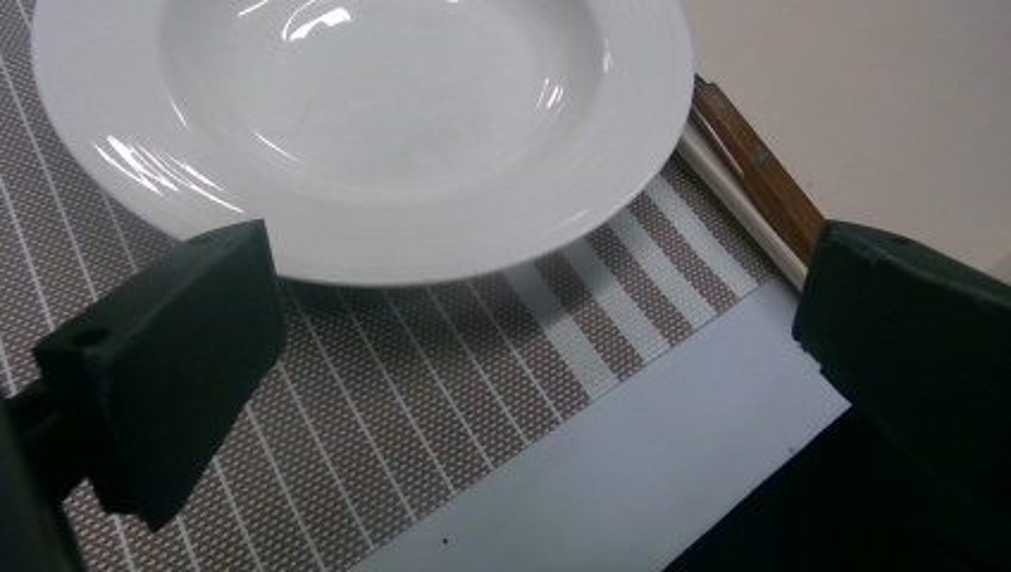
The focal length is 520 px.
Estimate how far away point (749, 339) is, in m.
0.180
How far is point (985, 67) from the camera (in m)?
0.255
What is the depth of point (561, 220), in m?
0.151
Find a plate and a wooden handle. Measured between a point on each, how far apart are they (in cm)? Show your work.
Plate: pixel (432, 132), depth ≈ 19.2 cm
Wooden handle: pixel (785, 206), depth ≈ 19.0 cm
Offset across the image ≈ 13.3 cm
Depth offset = 19.2 - 19.0 = 0.2 cm
Total distance = √(offset across the image² + depth offset²) = √(13.3² + 0.2²) = 13.3 cm
